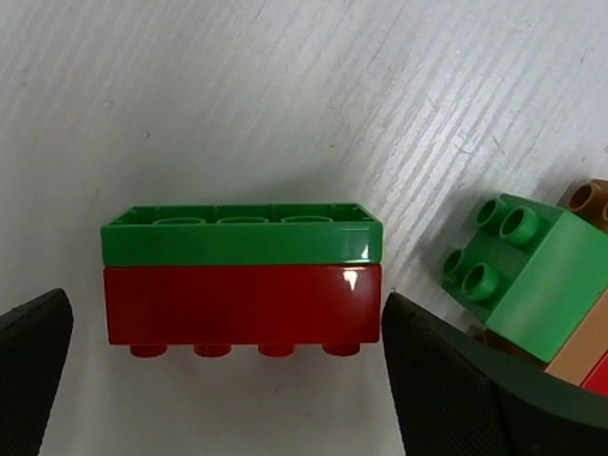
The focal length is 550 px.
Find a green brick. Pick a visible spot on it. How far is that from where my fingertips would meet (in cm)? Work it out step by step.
Where the fingertips would meet: pixel (223, 305), depth: about 14.9 cm
Green brick: pixel (536, 264), depth: about 12.4 cm
Forward = object depth - fingertip depth = 12.4 - 14.9 = -2.5 cm
Right of the fingertips: about 7.1 cm
Down from the fingertips: about -1.2 cm
Distance = sqrt(forward^2 + right^2 + down^2) = sqrt((-2.5)^2 + 7.1^2 + (-1.2)^2) = 7.6 cm
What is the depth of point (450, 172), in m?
0.151
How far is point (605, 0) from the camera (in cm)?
14.1
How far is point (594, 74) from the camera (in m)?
0.145
